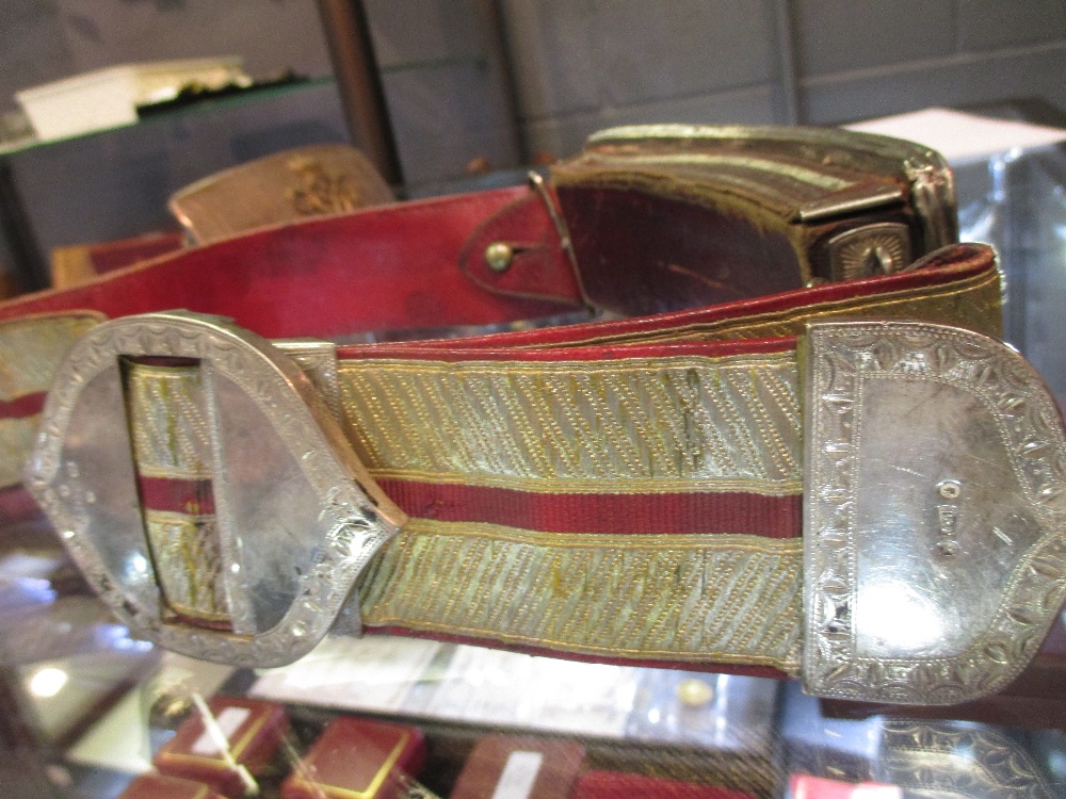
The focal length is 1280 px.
Width of the engraved silver buckle at (253,487) please. Answer in millimeters. Digits only. Answer: 70
